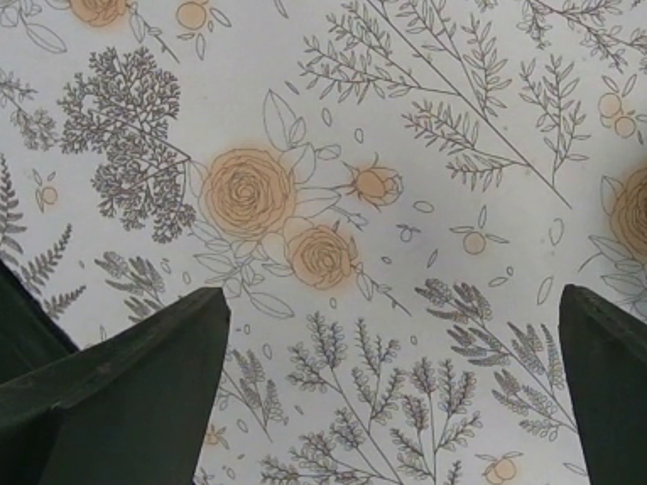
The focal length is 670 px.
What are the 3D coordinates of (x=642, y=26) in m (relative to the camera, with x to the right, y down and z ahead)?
(0.124, -0.084, 0.242)

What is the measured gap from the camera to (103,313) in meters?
0.309

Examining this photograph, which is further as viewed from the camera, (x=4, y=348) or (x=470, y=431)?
(x=4, y=348)

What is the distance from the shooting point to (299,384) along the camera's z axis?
0.966 ft

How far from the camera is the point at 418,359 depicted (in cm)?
28.1

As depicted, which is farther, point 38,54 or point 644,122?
point 38,54

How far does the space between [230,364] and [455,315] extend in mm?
101

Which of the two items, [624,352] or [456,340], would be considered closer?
[624,352]

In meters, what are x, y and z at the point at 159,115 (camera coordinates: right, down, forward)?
(-0.069, -0.054, 0.290)

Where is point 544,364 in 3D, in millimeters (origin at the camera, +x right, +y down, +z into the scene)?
(92, 51, 270)

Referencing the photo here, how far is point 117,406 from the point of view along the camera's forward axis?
0.097 meters

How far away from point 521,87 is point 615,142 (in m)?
0.044

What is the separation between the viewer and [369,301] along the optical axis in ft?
0.926

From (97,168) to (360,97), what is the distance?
12.0cm

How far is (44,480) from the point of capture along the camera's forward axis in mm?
79

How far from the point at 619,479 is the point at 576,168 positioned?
0.567 feet

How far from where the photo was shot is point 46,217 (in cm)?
30.8

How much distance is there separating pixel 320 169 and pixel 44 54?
5.13 inches

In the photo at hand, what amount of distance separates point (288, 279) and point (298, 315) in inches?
0.63

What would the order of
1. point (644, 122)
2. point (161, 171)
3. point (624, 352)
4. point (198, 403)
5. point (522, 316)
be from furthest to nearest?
point (161, 171), point (522, 316), point (644, 122), point (198, 403), point (624, 352)

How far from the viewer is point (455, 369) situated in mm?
279

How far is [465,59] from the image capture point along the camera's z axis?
0.259 metres

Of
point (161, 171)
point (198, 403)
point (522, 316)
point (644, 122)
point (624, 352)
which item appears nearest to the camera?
point (624, 352)
